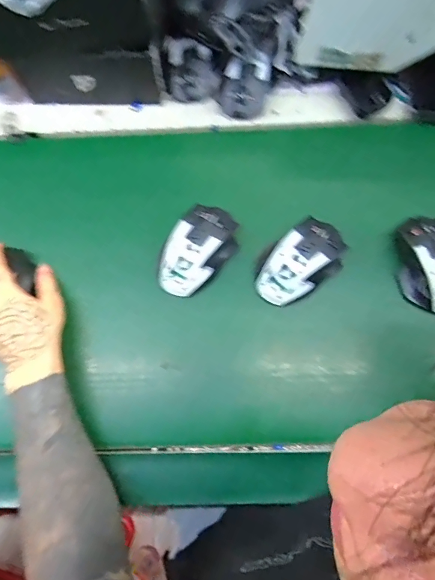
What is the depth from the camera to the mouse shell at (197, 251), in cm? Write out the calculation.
Opposite edges: (226, 212), (163, 290)
Real size parallel to the image plane ≈ 11.9 cm
Apparent size = √((226 - 163)² + (290 - 212)²) = 100 px
Focal length ≈ 400 px
Distance = focal length × real size / apparent size = 400 × 11.9 / 100 = 47.6 cm
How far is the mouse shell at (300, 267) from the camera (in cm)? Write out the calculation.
Opposite edges: (258, 295), (338, 232)
Real size parallel to the image plane ≈ 11.8 cm
Apparent size = √((338 - 258)² + (295 - 232)²) = 102 px
Distance = focal length × real size / apparent size = 400 × 11.8 / 102 = 46.3 cm
